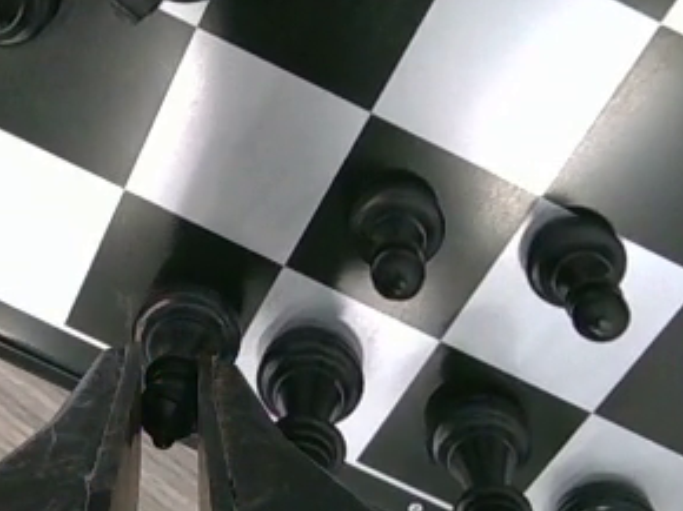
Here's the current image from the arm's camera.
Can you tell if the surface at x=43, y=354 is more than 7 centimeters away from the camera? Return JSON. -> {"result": true}
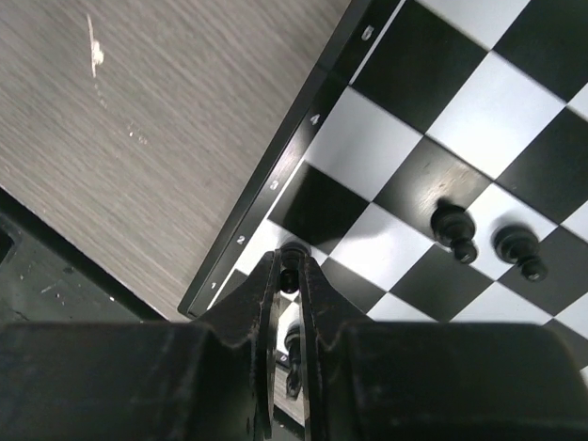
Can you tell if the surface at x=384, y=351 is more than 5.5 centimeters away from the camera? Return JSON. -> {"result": false}
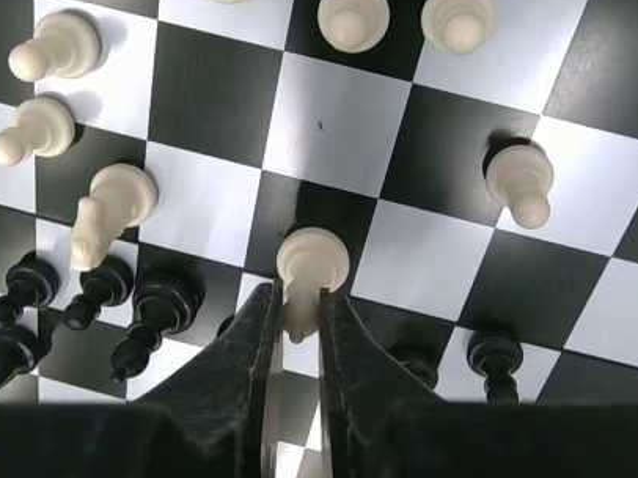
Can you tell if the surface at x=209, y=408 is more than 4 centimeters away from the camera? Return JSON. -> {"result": true}
